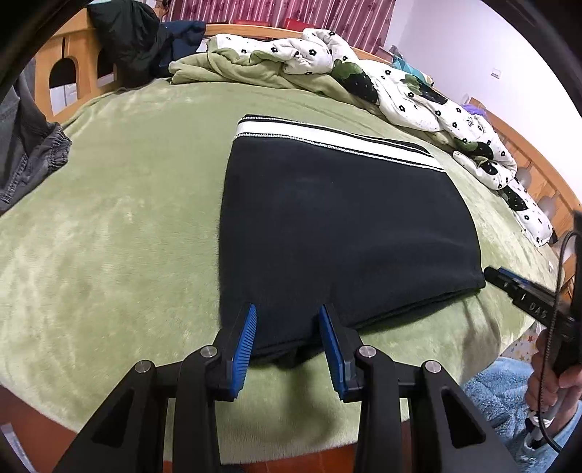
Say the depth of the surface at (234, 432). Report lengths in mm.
104
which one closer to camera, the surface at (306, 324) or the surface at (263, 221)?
surface at (306, 324)
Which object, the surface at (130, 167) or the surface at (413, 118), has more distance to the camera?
surface at (413, 118)
